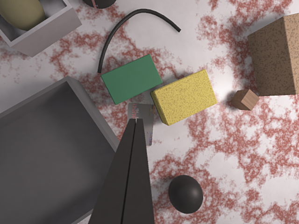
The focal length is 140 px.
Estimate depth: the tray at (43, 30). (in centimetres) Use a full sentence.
From where the picture was taken, the tray at (43, 30) is about 21.9 cm away.

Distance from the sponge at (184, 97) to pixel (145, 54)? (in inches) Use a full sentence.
The real-world distance between pixel (145, 54) and the sponge at (184, 97) is approximately 4.6 in.

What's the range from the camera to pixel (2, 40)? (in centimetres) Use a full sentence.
Looking through the camera, pixel (2, 40) is about 24.6 cm away.

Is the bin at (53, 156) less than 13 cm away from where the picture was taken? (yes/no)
No

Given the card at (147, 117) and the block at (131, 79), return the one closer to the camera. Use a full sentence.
Comparing how far the card at (147, 117) and the block at (131, 79) are from the camera, the nearer is the block.

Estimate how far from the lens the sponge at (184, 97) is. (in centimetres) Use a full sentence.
The sponge at (184, 97) is at a depth of 26.3 cm.

